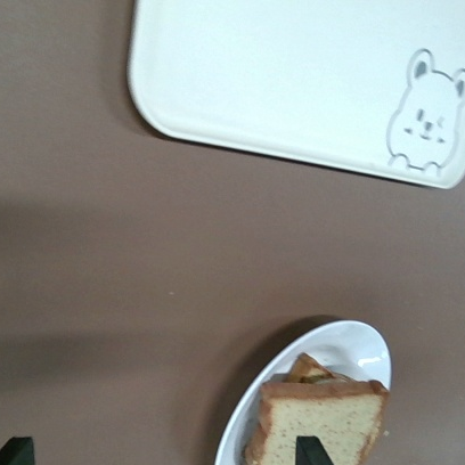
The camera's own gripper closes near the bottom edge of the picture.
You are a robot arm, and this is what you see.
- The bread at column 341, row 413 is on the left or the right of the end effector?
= right
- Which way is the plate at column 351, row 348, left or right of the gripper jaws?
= right
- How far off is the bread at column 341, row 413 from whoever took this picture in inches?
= 14.7
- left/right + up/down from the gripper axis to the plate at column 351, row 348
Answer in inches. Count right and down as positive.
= [6.4, 1.1]
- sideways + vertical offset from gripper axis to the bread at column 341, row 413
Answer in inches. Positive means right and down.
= [5.3, 2.8]
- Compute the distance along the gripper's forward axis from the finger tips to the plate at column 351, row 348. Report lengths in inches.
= 10.3
